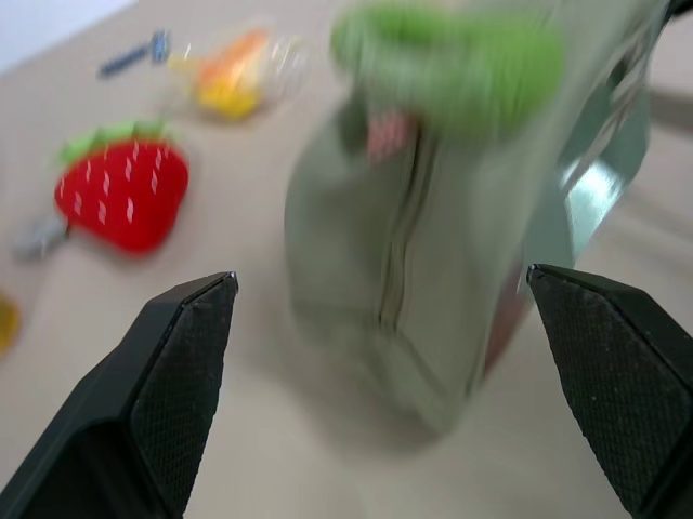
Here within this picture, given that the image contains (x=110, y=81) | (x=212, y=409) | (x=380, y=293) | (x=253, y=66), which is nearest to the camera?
(x=212, y=409)

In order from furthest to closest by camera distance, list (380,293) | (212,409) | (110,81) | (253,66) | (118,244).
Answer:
(110,81) > (253,66) > (118,244) > (380,293) > (212,409)

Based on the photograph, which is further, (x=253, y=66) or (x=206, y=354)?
(x=253, y=66)

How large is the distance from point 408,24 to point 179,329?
9.4cm

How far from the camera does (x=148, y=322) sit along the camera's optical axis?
0.072 meters

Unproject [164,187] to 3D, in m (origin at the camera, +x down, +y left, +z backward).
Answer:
(-0.049, 0.125, -0.290)

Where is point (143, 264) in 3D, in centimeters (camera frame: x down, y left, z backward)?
(0.3, 14.3, -29.7)

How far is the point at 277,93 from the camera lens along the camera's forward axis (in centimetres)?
41.4

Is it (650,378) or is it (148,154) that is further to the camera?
(148,154)

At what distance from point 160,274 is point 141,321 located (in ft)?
0.775

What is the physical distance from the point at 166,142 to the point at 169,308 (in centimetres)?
27.5

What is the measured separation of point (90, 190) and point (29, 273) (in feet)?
0.299

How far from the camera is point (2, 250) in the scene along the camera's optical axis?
325 millimetres

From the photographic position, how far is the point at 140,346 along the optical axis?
67 mm

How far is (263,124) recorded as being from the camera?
387 mm

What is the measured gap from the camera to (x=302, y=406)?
22.7 centimetres

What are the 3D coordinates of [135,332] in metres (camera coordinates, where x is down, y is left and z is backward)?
(0.012, 0.035, -0.070)

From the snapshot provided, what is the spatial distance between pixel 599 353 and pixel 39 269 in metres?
0.357

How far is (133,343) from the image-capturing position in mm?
67

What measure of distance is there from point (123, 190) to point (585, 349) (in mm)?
279

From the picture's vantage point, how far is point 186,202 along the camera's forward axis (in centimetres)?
32.8

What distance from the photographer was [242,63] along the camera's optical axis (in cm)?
36.2

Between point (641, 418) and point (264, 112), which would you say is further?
point (264, 112)
